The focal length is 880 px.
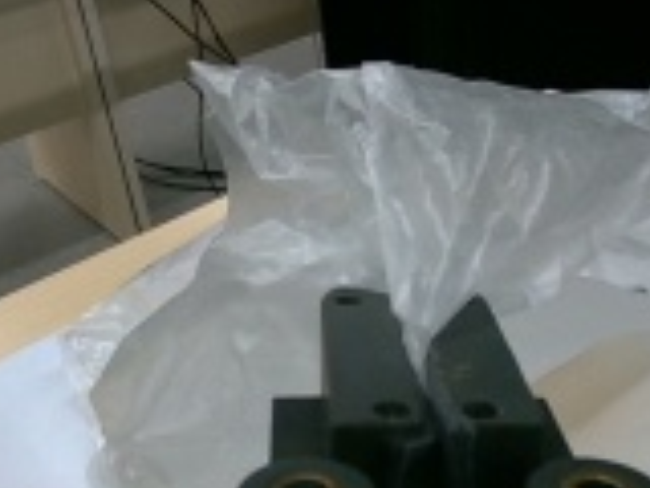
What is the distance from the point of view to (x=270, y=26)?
6.321ft

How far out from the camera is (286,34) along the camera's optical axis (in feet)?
6.43

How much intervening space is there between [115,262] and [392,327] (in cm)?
49.0

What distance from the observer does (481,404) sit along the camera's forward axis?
84 mm

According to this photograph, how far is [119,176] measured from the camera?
6.274 ft

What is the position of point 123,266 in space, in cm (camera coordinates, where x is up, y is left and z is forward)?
(-1.5, 13.1, 57.5)

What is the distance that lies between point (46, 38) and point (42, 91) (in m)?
0.10

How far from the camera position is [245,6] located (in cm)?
187.5

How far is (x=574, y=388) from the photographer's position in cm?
39.7

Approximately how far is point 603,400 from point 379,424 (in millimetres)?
332

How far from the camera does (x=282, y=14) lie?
1.94 m

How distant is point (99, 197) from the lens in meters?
2.04

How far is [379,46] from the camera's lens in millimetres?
1618

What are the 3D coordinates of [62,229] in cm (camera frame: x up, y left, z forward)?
(3.3, 63.9, 215.6)

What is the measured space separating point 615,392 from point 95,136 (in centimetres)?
162.6

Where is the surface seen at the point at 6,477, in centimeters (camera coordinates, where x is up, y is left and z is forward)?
(-10.6, 14.5, 39.5)

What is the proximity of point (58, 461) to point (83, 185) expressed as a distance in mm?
1800
